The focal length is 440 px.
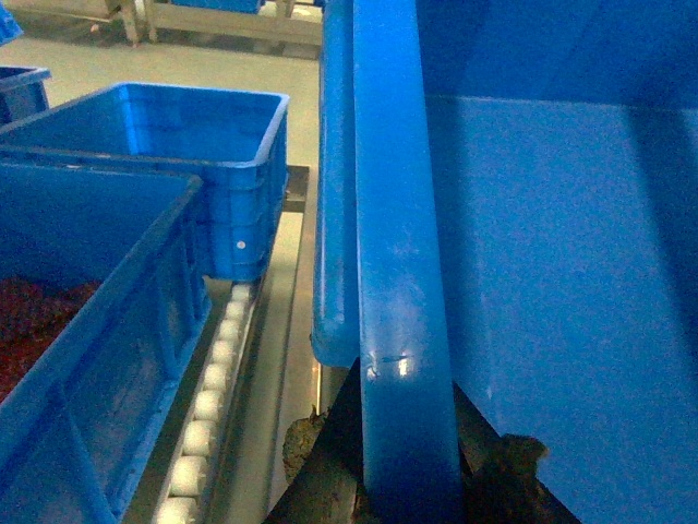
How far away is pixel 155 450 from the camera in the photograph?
0.38m

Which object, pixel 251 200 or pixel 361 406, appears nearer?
pixel 361 406

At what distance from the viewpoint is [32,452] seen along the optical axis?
7.92 inches

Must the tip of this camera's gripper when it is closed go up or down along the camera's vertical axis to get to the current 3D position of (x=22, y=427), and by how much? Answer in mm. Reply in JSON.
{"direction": "down", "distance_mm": 46}

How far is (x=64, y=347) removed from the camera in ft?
0.74

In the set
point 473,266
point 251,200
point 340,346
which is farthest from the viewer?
point 251,200

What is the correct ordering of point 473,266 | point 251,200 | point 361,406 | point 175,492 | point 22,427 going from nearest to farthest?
1. point 361,406
2. point 22,427
3. point 473,266
4. point 175,492
5. point 251,200

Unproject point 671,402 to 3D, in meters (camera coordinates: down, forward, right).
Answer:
(0.071, 0.236, 0.168)

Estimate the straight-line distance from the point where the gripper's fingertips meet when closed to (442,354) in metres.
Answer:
0.03

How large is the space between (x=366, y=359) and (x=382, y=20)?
0.08 meters

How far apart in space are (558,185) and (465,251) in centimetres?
8.1

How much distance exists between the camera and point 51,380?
0.692 ft

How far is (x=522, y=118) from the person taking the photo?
294 millimetres

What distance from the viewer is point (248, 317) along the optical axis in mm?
540

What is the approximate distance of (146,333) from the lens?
342mm

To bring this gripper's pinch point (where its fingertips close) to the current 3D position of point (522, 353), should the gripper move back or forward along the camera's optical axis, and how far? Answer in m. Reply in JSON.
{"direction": "forward", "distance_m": 0.138}

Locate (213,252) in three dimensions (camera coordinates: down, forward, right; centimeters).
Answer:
(-2.2, 54.2, -18.0)

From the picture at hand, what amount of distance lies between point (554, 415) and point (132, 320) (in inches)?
10.85

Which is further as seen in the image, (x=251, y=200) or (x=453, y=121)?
(x=251, y=200)

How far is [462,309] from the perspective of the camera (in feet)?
0.81

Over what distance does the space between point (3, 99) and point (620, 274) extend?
36.43 inches

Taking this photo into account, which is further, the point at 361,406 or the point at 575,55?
the point at 575,55

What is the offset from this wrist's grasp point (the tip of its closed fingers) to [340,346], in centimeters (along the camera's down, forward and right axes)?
(-0.4, 0.6, -1.3)

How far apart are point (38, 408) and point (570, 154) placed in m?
0.33

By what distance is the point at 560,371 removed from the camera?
0.24 meters

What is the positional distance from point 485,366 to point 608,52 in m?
0.21

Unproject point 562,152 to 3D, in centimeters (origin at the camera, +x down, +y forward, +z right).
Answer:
(-7.8, 28.8, 13.3)
